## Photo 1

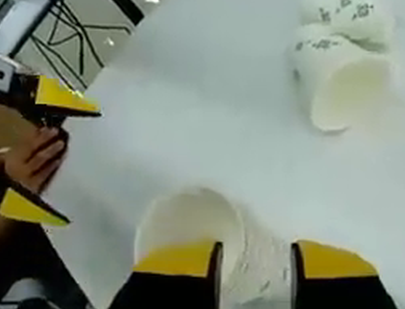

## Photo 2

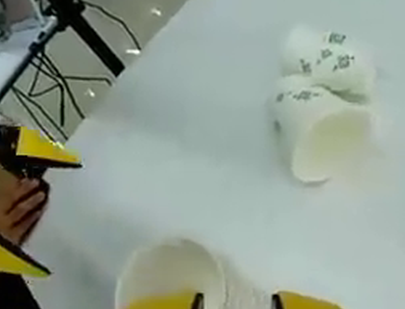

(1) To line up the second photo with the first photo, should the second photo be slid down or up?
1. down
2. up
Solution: 2
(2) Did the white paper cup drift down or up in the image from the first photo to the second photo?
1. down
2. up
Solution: 1
